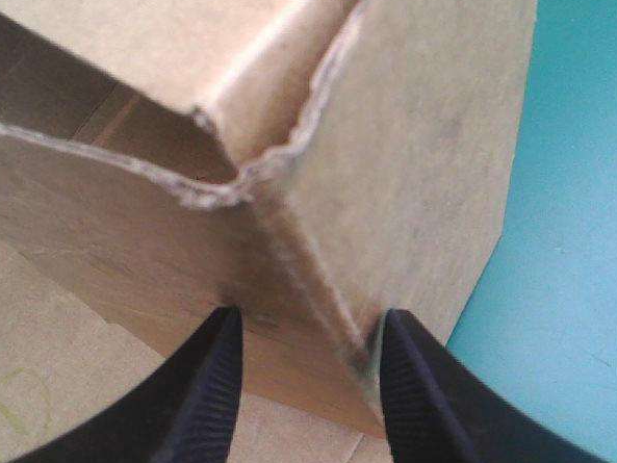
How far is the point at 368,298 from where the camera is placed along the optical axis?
0.375ft

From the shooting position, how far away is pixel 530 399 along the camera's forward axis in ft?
0.689

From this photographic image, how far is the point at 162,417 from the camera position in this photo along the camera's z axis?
0.248 ft

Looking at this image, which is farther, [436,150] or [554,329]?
[554,329]

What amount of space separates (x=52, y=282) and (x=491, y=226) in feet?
0.824

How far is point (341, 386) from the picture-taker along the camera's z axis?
0.481 feet

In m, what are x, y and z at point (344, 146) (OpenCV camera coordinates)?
(0.006, -0.014, 0.082)

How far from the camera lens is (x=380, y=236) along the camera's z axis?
10.7 cm

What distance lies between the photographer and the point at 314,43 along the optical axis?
0.074 meters

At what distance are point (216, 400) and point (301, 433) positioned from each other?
149mm

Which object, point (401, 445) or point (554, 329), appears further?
point (554, 329)

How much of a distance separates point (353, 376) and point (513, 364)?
0.379 ft

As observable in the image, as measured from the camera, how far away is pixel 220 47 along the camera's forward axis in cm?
6.9

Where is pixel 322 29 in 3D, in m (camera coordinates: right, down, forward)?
(0.002, -0.029, 0.074)

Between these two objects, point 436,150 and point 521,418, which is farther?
point 436,150

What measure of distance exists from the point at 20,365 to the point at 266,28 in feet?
0.970

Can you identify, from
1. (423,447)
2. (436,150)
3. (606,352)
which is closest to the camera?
(423,447)

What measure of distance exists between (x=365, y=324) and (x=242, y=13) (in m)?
0.073

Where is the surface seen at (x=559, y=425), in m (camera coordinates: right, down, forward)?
(0.096, 0.074, 0.203)

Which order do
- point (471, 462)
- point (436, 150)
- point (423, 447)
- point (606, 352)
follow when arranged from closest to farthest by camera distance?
point (471, 462), point (423, 447), point (436, 150), point (606, 352)

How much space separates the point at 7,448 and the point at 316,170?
0.288 m

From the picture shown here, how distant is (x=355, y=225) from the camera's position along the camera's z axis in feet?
0.307

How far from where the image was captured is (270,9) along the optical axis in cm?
7.0
